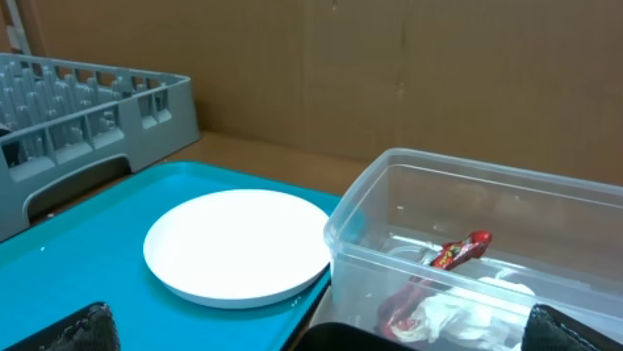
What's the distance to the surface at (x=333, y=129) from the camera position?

Somewhere near 65.6 cm.

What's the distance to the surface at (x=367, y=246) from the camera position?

Somewhere near 39.7 cm.

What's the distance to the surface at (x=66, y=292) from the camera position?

Somewhere near 37.2 cm.

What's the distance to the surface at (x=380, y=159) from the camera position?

Somewhere near 39.1 cm.

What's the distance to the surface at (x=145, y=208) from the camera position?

Somewhere near 50.4 cm.

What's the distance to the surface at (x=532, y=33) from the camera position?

Somewhere near 49.2 cm.

